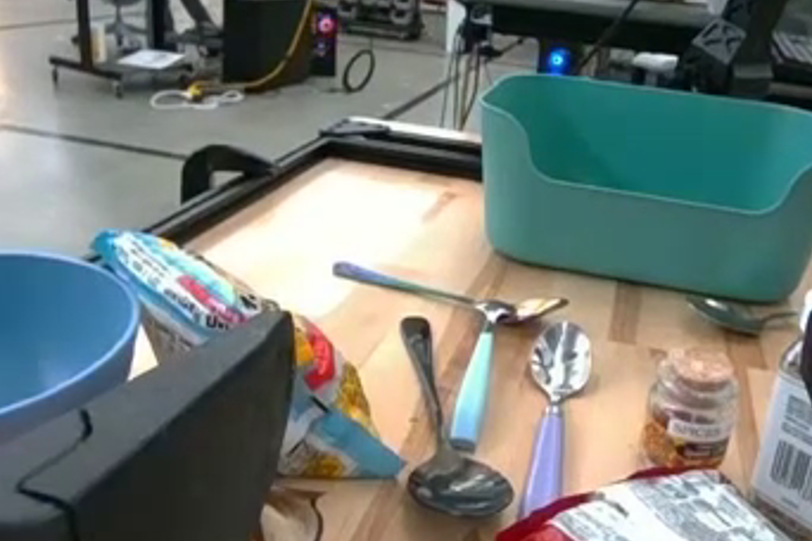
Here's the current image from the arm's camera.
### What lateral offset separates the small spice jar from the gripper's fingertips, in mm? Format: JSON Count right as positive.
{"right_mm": 89}

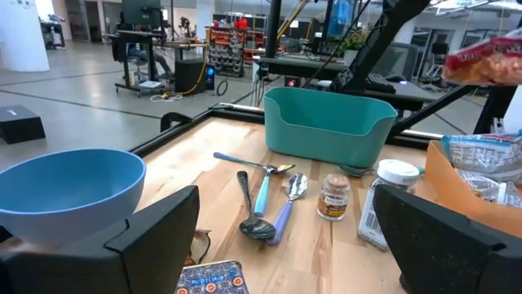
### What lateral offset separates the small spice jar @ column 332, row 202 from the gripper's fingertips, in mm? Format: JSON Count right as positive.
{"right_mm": 84}

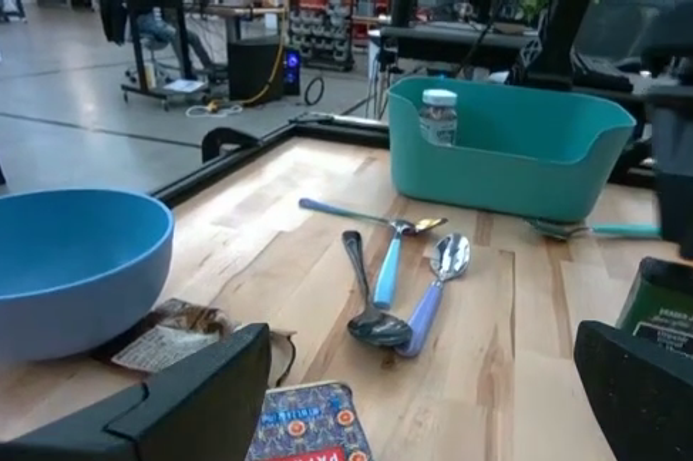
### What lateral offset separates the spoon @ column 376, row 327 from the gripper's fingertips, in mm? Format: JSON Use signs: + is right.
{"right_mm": -15}

